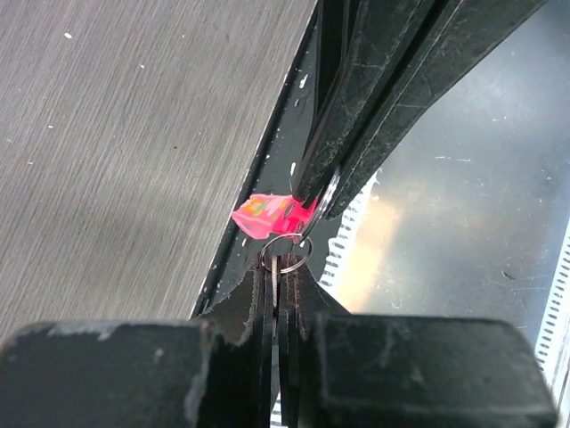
What's the distance to pixel column 372, row 243 from the camera position?
A) 29.5 inches
B) 15.7 inches
=> B)
Let me check the distance from pixel column 254, row 113 to pixel column 25, row 117.
A) 3.7 inches
B) 7.7 inches
=> B)
Does pixel column 25, row 117 fall at a range of less than 5 inches from the camera?
A) Yes
B) No
=> B)
in the picture how much farther away pixel column 471, row 314 is than pixel column 254, row 113
A) 3.9 inches
B) 6.6 inches
=> A)
From where this photo was taken, how far away is pixel column 405, row 402?
A) 1.2 inches
B) 1.9 inches
=> A)
What distance separates pixel column 372, row 243 from pixel column 375, row 311?
A) 2.0 inches
B) 3.1 inches
=> B)
Can you tell how far pixel column 375, row 311 is from the camera?
A) 15.8 inches
B) 9.2 inches
C) 3.1 inches
D) 5.3 inches
=> A)
how far away is pixel column 355, row 25 from the camera in this shot
A) 18.5 inches
B) 10.2 inches
C) 5.6 inches
D) 3.1 inches
=> D)
